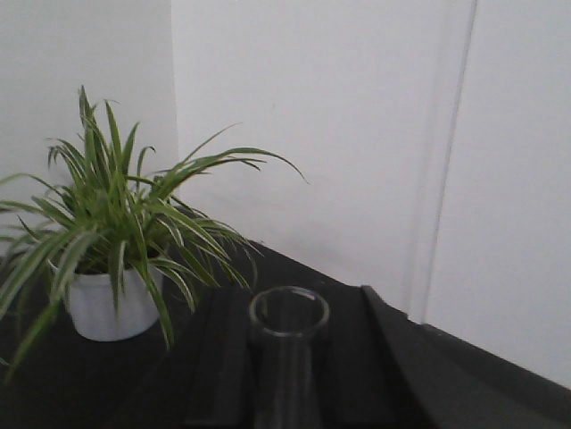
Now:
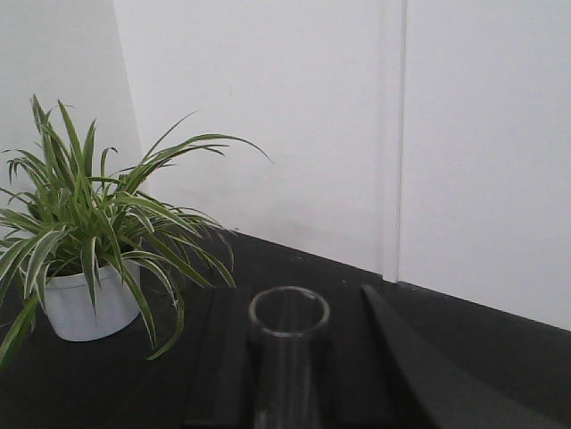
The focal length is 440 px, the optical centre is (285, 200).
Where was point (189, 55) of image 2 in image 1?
[238, 67]
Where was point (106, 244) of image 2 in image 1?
[134, 246]
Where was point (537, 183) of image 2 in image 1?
out of view
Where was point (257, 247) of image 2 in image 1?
[281, 265]
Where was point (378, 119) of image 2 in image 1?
[423, 153]
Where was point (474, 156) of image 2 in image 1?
[522, 205]
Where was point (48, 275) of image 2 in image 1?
[75, 272]
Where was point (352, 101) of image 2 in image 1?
[398, 131]
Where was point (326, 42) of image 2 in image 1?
[379, 69]
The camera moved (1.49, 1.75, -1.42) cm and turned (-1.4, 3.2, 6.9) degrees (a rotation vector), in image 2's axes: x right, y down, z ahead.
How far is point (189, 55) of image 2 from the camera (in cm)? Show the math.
Same point in image 1: (238, 67)
Lens distortion: small
With the camera's turn undone = (238, 67) rotated by (1.4, -3.2, -6.9) degrees = (196, 62)
Parallax in x = 196 - 189 = 7 px, too small to triangulate
Estimated depth ~ 95.0 cm
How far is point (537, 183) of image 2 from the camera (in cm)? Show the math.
Same point in image 1: out of view, so can't triangulate
Estimated depth ~ 62.0 cm
